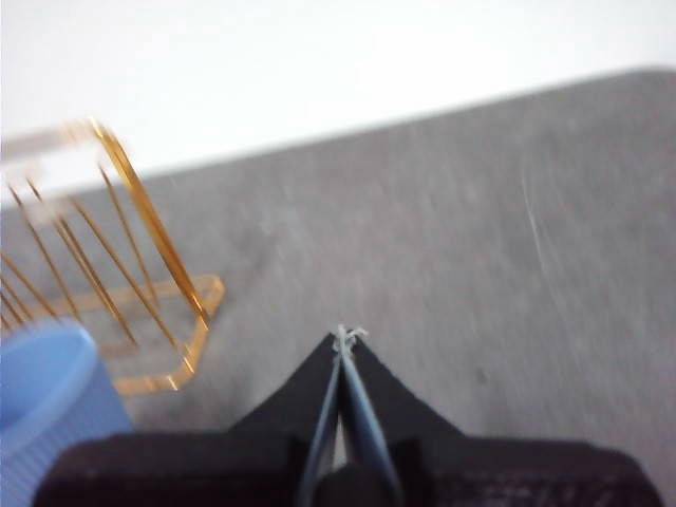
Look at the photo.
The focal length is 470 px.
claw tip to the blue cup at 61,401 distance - 153 millimetres
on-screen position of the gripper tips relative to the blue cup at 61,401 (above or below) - above
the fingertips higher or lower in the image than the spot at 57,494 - higher
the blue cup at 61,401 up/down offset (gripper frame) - 66 millimetres down
